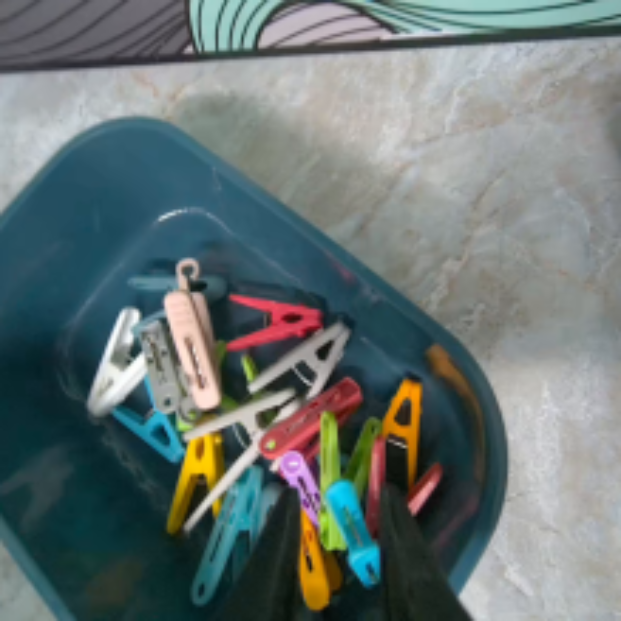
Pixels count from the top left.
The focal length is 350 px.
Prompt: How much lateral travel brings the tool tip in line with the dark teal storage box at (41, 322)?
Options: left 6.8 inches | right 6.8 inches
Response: left 6.8 inches

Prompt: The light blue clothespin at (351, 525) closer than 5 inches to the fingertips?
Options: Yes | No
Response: Yes

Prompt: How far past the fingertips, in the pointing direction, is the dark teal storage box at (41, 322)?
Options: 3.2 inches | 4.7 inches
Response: 4.7 inches

